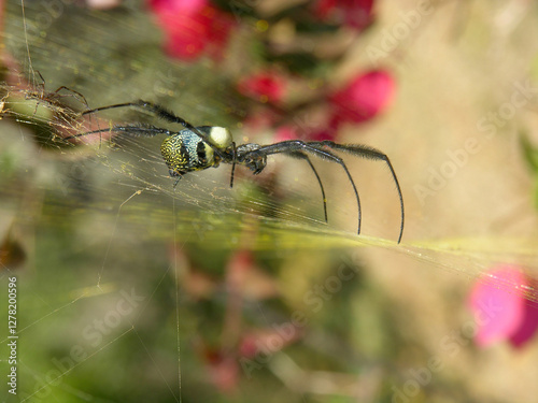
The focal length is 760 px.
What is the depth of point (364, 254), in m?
0.31
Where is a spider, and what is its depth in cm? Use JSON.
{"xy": [226, 152], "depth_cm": 18.2}
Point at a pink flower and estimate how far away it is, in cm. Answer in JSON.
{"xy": [363, 98], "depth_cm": 27.4}
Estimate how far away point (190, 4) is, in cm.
24.2
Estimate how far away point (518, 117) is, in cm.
28.9
